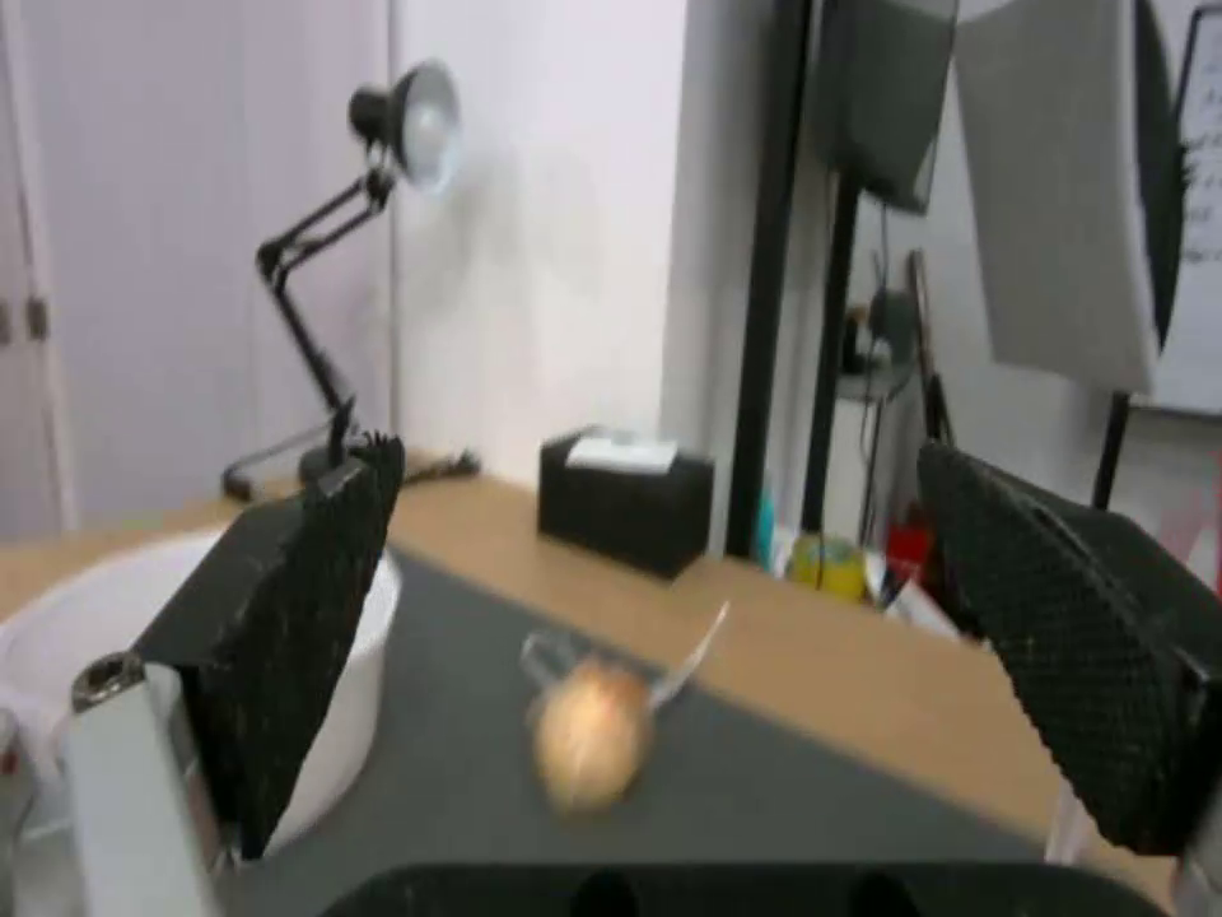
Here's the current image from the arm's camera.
- What's the grasp width for the beige ball?
- Roughly 8.1 centimetres.
